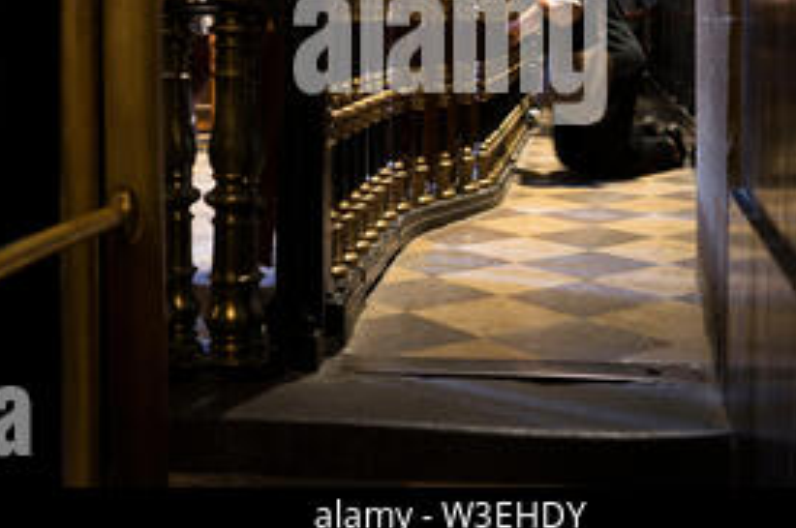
Farther one, the ornate gold balustrade seen at (364, 146) or the decorative carved column seen at (236, 158)? The ornate gold balustrade
How far is the stone step from where the picture was taken in centimeters? 371 cm
From the image, estimate how long the stone step really is. Measure in centimeters. 114 cm
How far does the camera sit from the polished gold railing post seen at (137, 178) in centimeters? 300 cm
